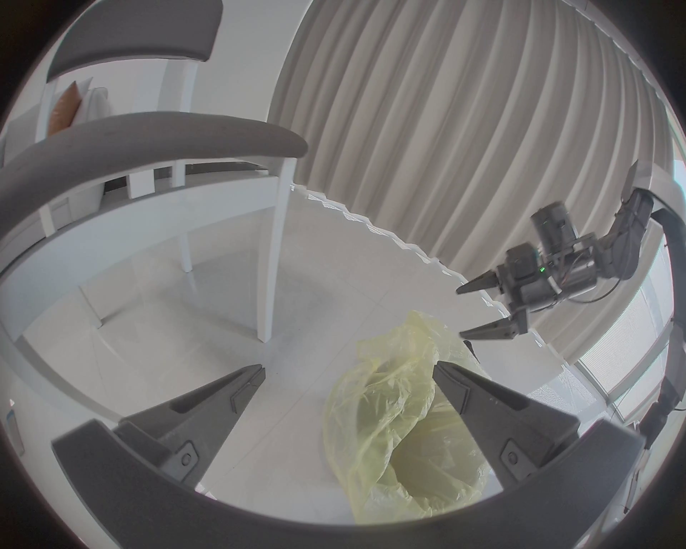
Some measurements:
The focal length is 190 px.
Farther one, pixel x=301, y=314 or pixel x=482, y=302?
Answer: Pixel x=482, y=302
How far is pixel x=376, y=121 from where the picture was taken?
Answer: Approx. 107.1 centimetres
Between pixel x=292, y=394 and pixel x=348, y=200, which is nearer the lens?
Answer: Pixel x=292, y=394
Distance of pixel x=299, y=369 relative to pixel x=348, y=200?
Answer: Approx. 130.0 centimetres
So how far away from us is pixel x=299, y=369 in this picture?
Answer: Approx. 42.6 centimetres
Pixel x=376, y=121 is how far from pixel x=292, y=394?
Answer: Approx. 156.6 centimetres
